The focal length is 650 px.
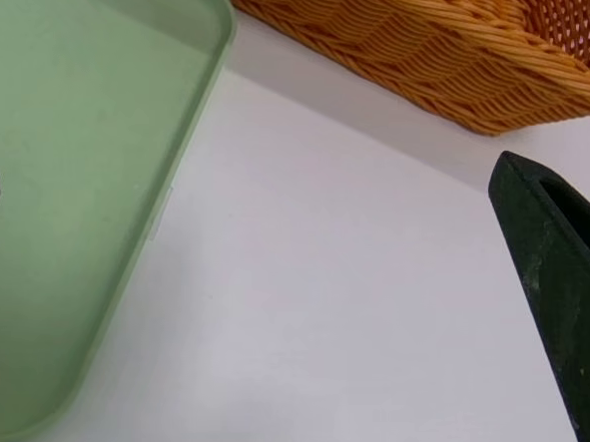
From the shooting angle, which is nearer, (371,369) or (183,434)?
(183,434)

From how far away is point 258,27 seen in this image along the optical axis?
374mm

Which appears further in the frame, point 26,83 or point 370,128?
point 370,128

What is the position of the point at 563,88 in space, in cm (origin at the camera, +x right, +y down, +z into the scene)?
(12.4, -6.3, 32.9)

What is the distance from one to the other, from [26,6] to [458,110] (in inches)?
9.65

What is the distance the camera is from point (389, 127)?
38.1 cm

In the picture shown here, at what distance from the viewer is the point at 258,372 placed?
28.1 cm

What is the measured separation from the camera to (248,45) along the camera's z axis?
0.364 metres

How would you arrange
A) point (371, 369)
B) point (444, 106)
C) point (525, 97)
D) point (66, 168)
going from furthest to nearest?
1. point (444, 106)
2. point (525, 97)
3. point (371, 369)
4. point (66, 168)

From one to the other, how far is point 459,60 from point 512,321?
13.6 cm

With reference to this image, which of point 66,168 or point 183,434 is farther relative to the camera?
point 66,168

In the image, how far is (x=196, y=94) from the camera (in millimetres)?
330

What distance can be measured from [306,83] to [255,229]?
0.104 m

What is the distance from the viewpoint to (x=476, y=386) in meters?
0.327

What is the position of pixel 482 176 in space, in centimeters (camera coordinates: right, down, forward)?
(10.5, -2.6, 39.4)

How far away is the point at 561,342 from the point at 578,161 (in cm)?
36.3

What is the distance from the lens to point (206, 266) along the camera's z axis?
0.292 metres

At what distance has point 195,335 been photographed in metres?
0.276

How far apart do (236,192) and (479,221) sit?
0.467 feet

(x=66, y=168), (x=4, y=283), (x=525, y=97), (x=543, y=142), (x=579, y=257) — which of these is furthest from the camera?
(x=543, y=142)

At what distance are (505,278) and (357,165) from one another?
3.84 inches

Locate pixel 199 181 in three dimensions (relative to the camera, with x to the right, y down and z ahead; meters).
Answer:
(-0.047, -0.019, 0.311)

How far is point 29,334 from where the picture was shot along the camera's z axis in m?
0.244
